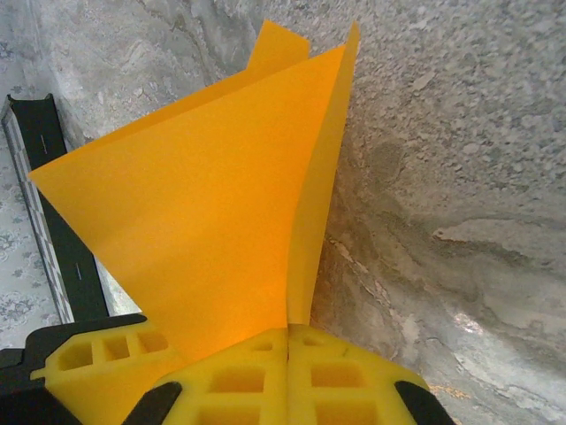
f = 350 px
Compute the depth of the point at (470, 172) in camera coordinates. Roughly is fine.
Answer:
Roughly 8 centimeters from the viewpoint.
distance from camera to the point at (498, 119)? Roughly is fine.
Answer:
About 8 centimeters.
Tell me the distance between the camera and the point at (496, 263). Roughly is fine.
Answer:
Its depth is about 8 centimeters.
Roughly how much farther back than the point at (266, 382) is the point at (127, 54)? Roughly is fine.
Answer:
By about 15 centimeters.
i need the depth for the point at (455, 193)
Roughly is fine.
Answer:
Around 9 centimeters.
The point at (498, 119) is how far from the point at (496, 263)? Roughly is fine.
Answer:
My estimate is 3 centimeters.
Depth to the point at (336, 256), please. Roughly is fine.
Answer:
Roughly 12 centimeters.
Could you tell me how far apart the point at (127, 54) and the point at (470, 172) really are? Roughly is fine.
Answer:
Approximately 22 centimeters.
